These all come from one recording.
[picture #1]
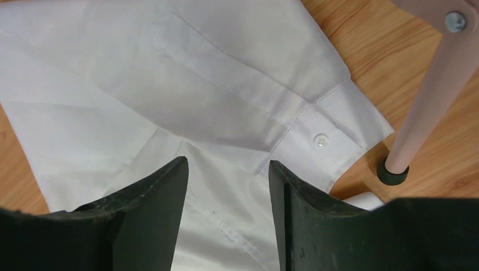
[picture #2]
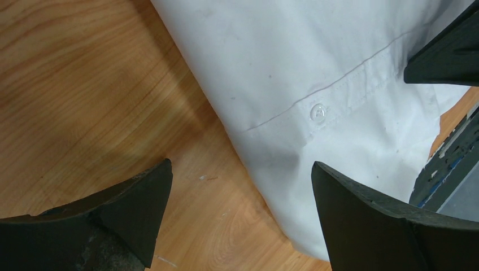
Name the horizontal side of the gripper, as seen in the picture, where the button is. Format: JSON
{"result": "right"}
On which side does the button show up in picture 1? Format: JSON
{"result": "right"}
